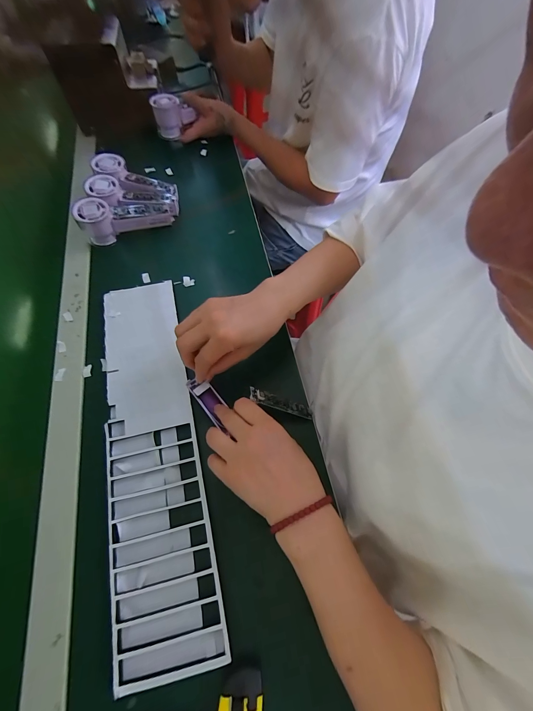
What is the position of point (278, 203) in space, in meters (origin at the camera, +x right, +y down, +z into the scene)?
(0.031, -0.390, 0.756)

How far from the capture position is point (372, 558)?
0.365 metres

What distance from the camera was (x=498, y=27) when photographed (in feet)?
2.375

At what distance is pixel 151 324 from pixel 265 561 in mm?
347

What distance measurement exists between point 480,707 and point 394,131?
0.828 meters

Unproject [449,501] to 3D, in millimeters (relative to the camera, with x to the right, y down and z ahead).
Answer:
(124, 99, 199)

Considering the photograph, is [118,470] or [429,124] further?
[429,124]

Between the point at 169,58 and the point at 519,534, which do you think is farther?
the point at 169,58

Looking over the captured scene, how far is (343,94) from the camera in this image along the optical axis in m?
0.466

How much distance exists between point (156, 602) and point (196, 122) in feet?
2.667

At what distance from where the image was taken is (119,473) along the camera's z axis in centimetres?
35.8

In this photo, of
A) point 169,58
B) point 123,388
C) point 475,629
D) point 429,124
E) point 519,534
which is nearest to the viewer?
point 519,534

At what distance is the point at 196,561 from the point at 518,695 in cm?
26.8

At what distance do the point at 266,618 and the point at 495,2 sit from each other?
4.137ft

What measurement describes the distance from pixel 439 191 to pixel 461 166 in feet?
0.072

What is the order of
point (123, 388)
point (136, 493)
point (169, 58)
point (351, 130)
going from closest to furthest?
1. point (136, 493)
2. point (123, 388)
3. point (351, 130)
4. point (169, 58)

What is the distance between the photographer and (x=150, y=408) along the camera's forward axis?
389 millimetres

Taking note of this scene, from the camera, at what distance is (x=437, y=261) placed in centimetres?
23.7

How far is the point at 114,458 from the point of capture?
1.193 ft

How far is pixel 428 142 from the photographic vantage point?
928 millimetres

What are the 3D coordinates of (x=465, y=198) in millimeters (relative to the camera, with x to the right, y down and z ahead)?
(154, -121, 227)

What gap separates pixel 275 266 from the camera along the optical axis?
2.699 ft

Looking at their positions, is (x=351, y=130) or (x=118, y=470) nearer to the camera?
(x=118, y=470)
